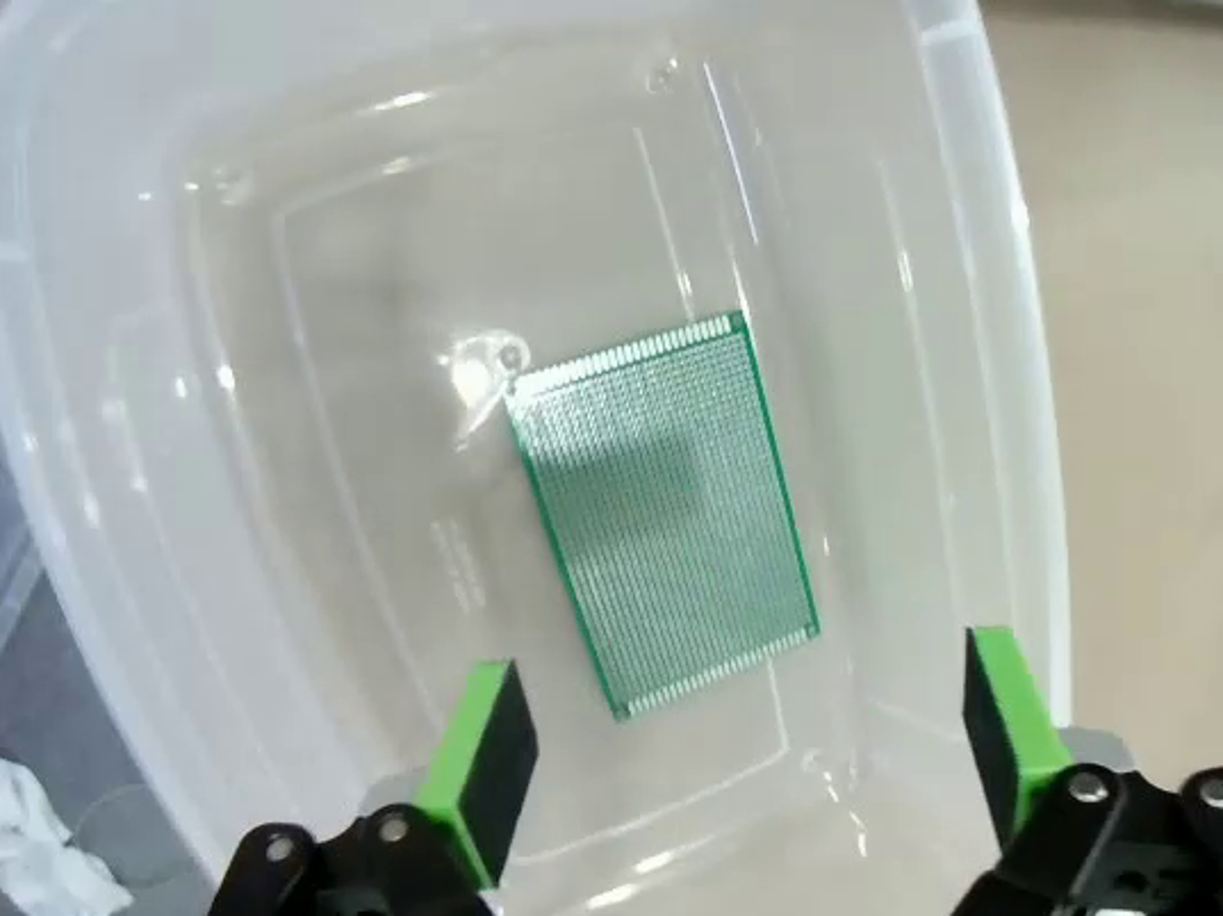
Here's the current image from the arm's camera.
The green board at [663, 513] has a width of 8.2 cm.
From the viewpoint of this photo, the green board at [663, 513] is 26.9 cm away.
